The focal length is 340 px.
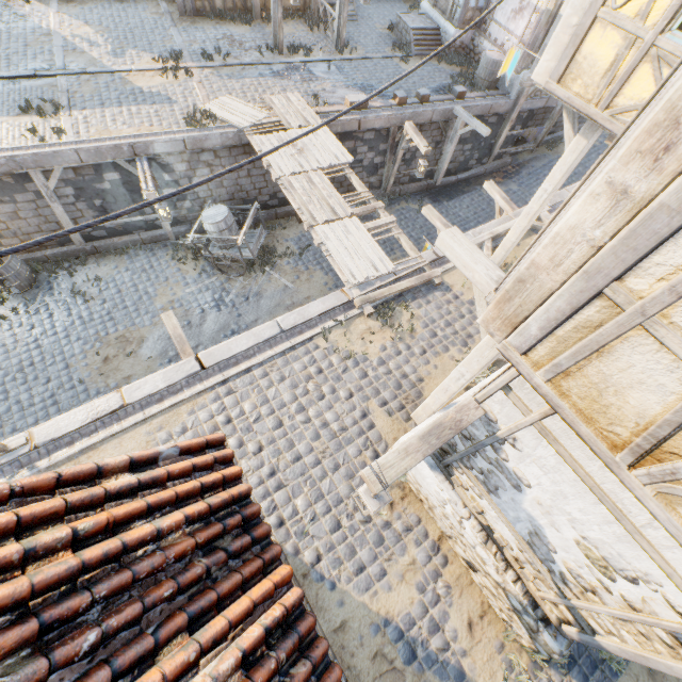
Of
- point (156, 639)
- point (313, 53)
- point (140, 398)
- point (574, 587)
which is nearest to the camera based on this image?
point (156, 639)

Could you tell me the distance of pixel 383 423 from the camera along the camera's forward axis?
666cm

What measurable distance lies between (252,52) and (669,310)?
678 inches

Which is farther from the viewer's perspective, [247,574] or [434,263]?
[434,263]

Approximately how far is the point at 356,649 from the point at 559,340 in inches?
208

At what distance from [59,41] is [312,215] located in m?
12.5

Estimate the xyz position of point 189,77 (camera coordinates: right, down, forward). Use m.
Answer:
(-5.41, -9.40, 12.15)

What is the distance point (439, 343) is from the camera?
7.75 metres

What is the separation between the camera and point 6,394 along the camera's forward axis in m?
9.21

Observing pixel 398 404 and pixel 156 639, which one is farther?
pixel 398 404

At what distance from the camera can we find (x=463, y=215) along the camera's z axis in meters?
15.3

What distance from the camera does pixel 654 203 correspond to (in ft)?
5.52

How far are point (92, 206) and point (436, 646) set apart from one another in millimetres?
14105

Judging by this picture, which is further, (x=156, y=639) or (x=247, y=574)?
(x=247, y=574)

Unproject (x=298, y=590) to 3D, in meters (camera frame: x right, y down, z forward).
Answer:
(-0.34, 2.02, 2.76)

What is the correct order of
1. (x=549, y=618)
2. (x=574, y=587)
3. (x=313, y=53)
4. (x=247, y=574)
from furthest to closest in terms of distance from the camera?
(x=313, y=53) → (x=549, y=618) → (x=574, y=587) → (x=247, y=574)

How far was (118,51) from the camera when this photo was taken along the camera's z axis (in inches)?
490

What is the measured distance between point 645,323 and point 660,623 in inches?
120

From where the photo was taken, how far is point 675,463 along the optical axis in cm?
216

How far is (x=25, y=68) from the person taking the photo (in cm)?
1120

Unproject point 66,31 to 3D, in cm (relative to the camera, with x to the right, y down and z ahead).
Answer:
(-1024, -1155, 1273)

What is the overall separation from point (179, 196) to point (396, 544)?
1219 cm

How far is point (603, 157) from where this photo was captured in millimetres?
2012
